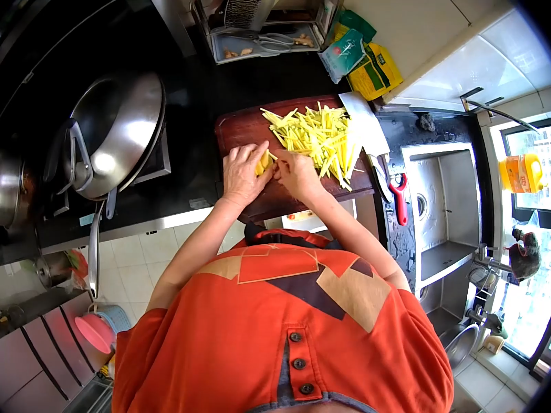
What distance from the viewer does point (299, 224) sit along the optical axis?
2.064ft

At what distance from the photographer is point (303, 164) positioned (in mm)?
372

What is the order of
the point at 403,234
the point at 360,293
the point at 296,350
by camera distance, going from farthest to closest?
the point at 403,234 → the point at 360,293 → the point at 296,350

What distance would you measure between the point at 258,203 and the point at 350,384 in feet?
1.276

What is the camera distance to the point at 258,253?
274 mm

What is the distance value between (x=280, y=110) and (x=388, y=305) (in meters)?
0.442

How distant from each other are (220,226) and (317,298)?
236 mm

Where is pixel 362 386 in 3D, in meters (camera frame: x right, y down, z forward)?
(0.086, 0.166, 0.132)

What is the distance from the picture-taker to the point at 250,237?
1.278ft

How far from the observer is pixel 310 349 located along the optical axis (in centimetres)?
17.8

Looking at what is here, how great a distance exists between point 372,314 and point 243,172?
1.068ft

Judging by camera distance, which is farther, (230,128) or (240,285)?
(230,128)

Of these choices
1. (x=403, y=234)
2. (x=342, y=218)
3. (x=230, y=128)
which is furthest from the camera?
(x=403, y=234)

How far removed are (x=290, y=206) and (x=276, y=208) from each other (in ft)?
0.106

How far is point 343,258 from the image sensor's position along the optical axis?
26.9cm

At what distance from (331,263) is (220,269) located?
0.461 ft

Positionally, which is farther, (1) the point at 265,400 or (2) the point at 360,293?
(2) the point at 360,293

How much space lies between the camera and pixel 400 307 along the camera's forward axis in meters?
0.214

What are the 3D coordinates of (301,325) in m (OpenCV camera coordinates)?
(0.030, 0.128, 0.203)

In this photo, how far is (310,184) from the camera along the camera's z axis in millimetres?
368

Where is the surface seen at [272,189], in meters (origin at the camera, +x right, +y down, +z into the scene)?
(-0.006, -0.039, 0.469)

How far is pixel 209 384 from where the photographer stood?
0.451ft
